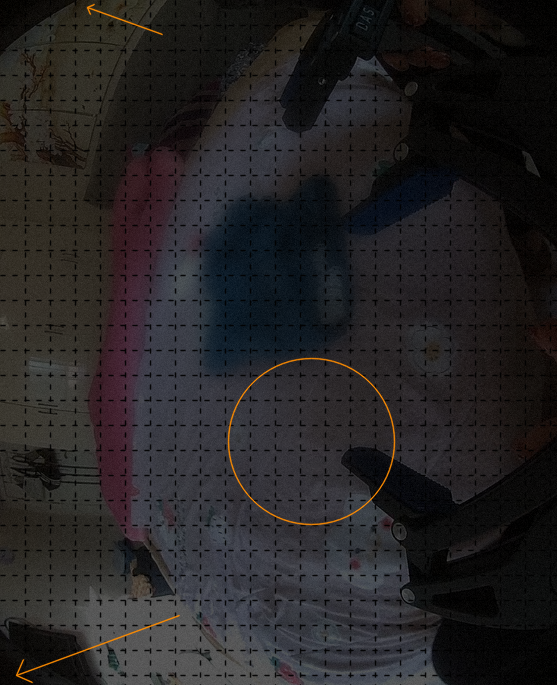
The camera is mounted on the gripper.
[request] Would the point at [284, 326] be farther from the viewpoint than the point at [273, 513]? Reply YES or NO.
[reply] NO
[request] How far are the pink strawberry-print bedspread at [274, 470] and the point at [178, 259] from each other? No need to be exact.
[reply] 20 inches
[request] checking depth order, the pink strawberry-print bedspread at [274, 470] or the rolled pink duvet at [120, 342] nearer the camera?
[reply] the pink strawberry-print bedspread
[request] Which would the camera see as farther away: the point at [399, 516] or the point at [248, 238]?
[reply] the point at [248, 238]
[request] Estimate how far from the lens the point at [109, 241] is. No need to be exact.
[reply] 96 inches
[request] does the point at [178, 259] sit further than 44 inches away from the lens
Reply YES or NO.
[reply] NO
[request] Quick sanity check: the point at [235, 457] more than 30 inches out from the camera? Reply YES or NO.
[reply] NO
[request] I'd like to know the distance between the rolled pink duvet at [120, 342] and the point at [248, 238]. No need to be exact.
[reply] 26 inches
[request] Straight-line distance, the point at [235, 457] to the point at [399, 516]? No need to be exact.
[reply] 11 inches
